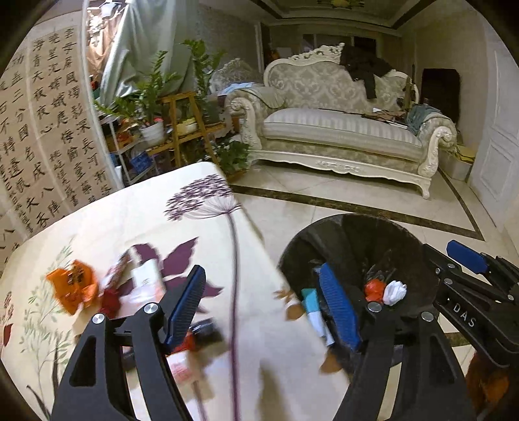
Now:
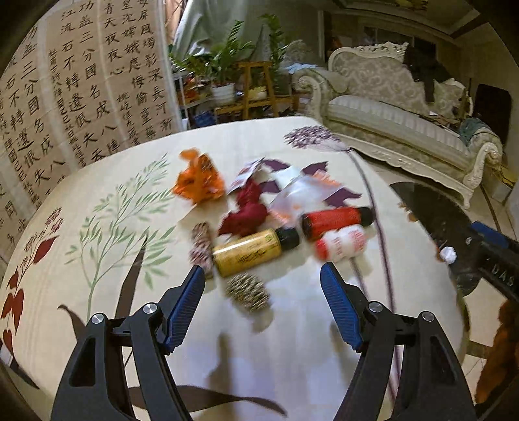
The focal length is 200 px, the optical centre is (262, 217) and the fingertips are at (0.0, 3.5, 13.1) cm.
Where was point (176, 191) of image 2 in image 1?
[59, 302]
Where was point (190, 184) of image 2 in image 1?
[62, 300]
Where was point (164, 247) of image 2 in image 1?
[67, 349]
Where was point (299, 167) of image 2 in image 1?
[164, 254]
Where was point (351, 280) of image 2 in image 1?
[189, 401]
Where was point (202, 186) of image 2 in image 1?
[71, 301]
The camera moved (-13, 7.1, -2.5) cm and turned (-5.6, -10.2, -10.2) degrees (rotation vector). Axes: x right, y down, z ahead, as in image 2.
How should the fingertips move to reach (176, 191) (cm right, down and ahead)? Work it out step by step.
Same point in image 1: (59, 302)
Lens distortion: too large to triangulate
Depth: about 18.9 cm
Right of the camera: about -8.8 cm
Down from the camera: about -2.7 cm
Offset = (right, down, depth) - fingertips = (-8.8, -2.7, 18.9) - (0.0, 3.5, 13.1) = (-8.8, -6.2, 5.8) cm
If I closed now, would that point be between the fingertips? no
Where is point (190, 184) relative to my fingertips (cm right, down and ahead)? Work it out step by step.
Same point in image 1: (62, 300)
Lens distortion: too large to triangulate
Depth: about 18.6 cm
Right of the camera: about -7.1 cm
Down from the camera: about -3.2 cm
Offset = (right, down, depth) - fingertips = (-7.1, -3.2, 18.6) - (0.0, 3.5, 13.1) = (-7.1, -6.7, 5.5) cm
If I closed now, would that point be between the fingertips? no
